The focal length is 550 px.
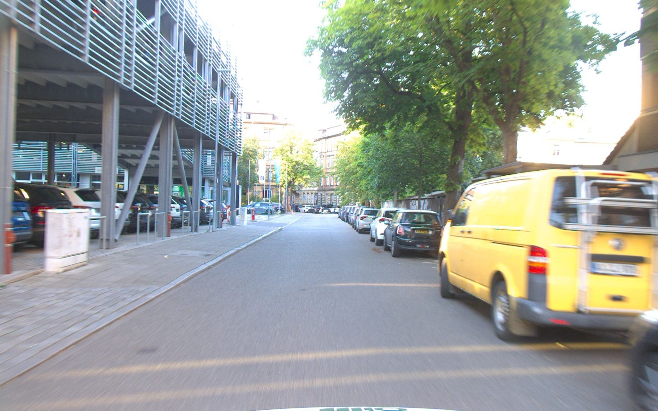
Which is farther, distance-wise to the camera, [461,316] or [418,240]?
[418,240]

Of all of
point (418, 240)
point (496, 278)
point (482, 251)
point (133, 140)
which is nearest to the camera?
point (496, 278)

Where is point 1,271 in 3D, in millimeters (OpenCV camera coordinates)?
(-5921, 1178, 9833)

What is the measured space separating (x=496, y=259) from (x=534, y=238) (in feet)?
3.48

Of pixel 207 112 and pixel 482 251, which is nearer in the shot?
pixel 482 251

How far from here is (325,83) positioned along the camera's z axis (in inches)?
812

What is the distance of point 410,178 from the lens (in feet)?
112

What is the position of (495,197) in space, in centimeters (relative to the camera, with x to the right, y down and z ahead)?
(218, -6, 750)

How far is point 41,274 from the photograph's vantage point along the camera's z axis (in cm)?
1015

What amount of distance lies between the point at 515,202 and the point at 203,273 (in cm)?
761

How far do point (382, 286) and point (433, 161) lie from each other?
23.6 m

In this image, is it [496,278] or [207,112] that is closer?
[496,278]

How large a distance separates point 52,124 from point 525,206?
99.0 ft

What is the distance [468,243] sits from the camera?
8.19 meters

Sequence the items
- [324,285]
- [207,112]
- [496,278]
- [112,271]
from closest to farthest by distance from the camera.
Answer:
[496,278] → [324,285] → [112,271] → [207,112]

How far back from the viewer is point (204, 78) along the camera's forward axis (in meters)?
25.4

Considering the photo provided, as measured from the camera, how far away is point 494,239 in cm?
708

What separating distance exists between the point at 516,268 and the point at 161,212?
1632 centimetres

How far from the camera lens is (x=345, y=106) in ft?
76.7

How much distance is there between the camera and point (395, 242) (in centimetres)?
1688

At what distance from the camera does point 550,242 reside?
5.73 metres

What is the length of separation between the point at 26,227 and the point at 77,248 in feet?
6.69

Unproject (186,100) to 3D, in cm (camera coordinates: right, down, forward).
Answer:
(-584, -384, 2187)
